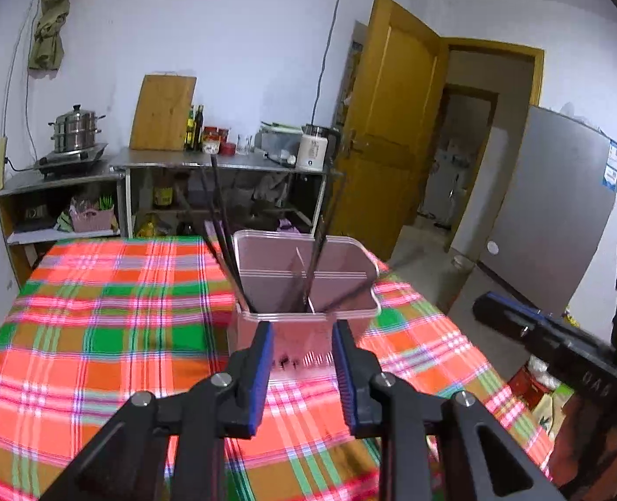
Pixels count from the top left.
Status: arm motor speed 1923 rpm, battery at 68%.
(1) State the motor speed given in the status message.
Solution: 1923 rpm
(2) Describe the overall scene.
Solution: A table with a bright plaid cloth stands in a room with white walls, and a pink divided container holding dark sticks sits on it. Behind it are metal counters with cookware, bottles and a wooden board, next to an open wooden door and a tall grey appliance. Black gripper fingers are in the foreground, and another black mechanical arm reaches in from the right.
(3) Report the depth value at the pink utensil holder at (305, 339). Answer in cm.
Solution: 25.5
(4) Quick one: how much further out is the point at (472, 98) than the point at (76, 246), in cm?
Solution: 209.3
(5) Q: distance between the pink utensil holder at (305, 339) and the point at (472, 98), in cm?
Solution: 363.0
(6) Which of the point at (468, 217) and the point at (507, 274) is at the greater distance from the camera?
Solution: point at (468, 217)
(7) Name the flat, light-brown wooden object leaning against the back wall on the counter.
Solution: A cutting board
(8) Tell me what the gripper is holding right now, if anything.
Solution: The gripper is open and does not appear to be holding anything.
